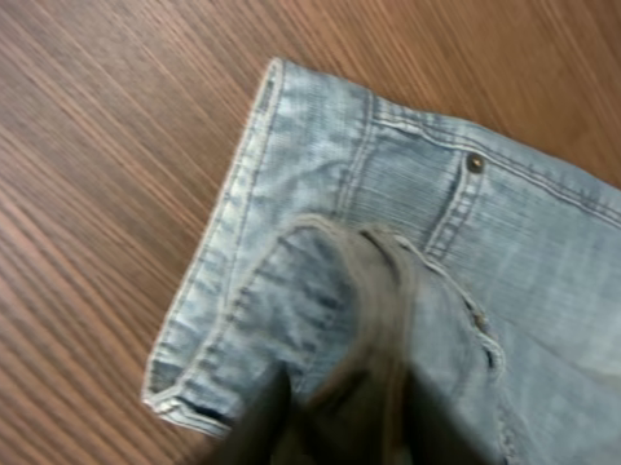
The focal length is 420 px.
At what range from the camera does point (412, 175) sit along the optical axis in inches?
7.27

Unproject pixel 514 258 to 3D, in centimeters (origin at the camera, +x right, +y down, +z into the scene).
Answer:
(10.2, 1.3, 20.2)

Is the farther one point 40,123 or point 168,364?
point 168,364

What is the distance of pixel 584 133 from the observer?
20.4 cm

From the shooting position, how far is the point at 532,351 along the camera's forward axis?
0.22 m

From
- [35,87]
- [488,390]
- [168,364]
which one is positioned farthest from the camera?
[488,390]

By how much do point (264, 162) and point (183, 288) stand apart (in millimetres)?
61

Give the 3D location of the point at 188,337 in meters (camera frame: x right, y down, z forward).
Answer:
(-0.049, 0.043, 0.174)

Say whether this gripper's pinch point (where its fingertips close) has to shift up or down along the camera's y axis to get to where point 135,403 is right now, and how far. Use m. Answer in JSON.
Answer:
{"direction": "down", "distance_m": 0.037}

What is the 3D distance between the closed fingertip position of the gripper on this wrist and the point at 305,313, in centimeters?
8.4

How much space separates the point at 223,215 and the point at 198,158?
24mm

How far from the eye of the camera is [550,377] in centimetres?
22.1

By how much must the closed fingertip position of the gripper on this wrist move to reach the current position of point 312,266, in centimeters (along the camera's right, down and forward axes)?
(-0.7, -2.0, 8.2)

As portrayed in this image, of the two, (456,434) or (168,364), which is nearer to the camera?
(456,434)

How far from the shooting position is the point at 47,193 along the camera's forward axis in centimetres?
16.0

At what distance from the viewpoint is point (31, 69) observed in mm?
153

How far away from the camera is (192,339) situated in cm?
17.4

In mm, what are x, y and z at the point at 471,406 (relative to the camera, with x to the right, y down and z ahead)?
(84, 91, 211)

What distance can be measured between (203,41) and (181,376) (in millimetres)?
132

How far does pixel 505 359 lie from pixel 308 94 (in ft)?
0.54

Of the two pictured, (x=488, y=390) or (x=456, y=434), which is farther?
(x=488, y=390)

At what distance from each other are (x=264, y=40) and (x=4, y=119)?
0.10m

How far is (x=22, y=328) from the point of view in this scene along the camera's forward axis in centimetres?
16.6

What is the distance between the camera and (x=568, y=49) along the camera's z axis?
0.19 m

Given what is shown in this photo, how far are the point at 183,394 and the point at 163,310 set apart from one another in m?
0.04

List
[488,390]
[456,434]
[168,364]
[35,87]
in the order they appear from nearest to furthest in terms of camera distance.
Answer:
1. [456,434]
2. [35,87]
3. [168,364]
4. [488,390]

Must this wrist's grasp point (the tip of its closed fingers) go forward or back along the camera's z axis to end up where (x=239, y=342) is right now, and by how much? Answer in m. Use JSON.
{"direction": "forward", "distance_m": 0.080}
